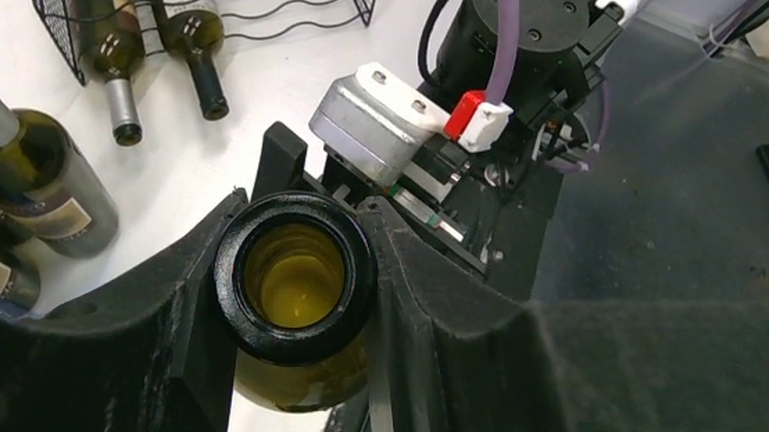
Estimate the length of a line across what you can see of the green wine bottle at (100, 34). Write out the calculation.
Actual size ~ 7.0 cm
Endpoints: (75, 40), (139, 27)
Size in the image = sqrt((139 - 75)**2 + (40 - 27)**2) = 65 px
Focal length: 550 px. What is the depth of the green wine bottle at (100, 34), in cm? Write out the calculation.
Distance = focal length * actual size / size in the image = 550 * 7.0 / 65 = 59.2 cm
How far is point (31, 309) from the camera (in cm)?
51.6
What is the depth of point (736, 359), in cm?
3.3
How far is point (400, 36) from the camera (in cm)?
73.4
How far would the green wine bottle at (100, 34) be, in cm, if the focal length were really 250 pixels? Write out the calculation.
Distance = focal length * actual size / size in the image = 250 * 7.0 / 65 = 26.9 cm
